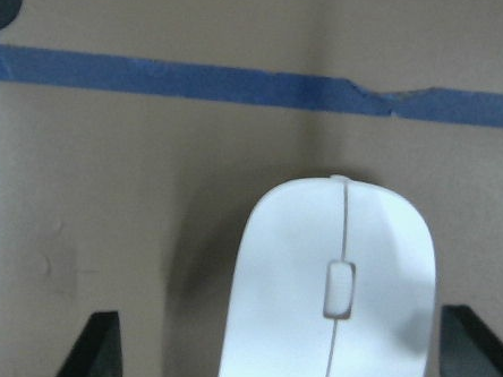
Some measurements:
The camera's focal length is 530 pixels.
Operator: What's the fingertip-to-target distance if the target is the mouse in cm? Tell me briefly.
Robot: Roughly 3.0 centimeters.
